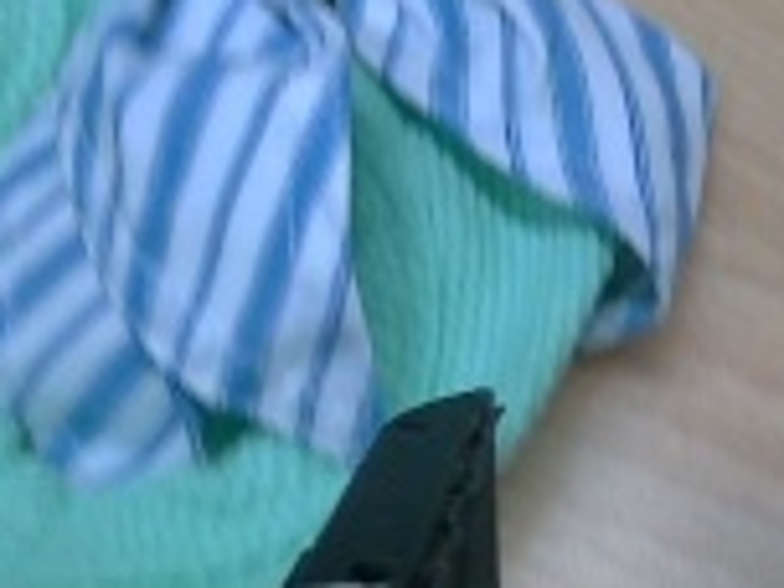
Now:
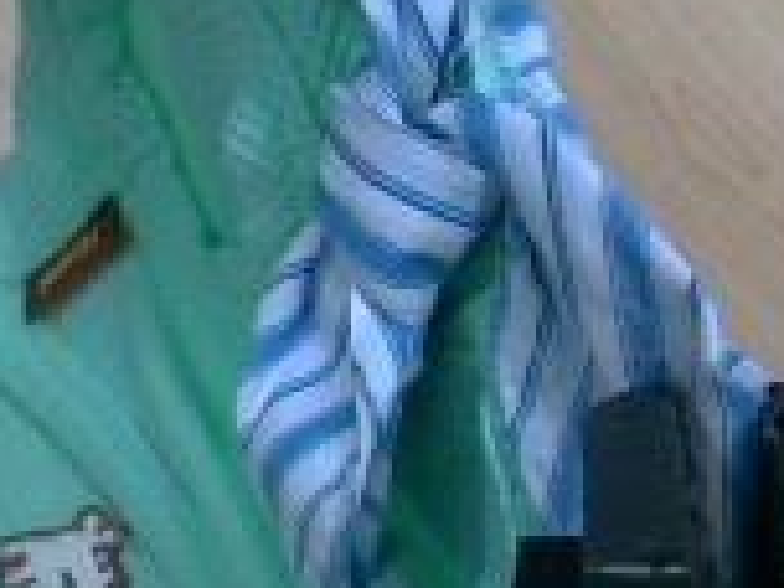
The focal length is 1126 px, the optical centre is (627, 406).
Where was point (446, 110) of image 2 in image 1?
moved
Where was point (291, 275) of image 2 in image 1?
moved
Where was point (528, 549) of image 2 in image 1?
on the gripper
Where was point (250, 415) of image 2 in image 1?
moved
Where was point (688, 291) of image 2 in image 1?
moved
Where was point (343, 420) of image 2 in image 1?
moved
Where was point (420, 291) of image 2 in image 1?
moved
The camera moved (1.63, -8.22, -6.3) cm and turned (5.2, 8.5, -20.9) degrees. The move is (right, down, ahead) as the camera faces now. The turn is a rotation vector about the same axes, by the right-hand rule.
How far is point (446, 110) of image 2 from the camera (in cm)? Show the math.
In image 1: it moved, so can't triangulate
Depth: about 9.7 cm
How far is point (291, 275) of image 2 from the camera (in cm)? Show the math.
In image 1: it moved, so can't triangulate
Depth: about 11.0 cm
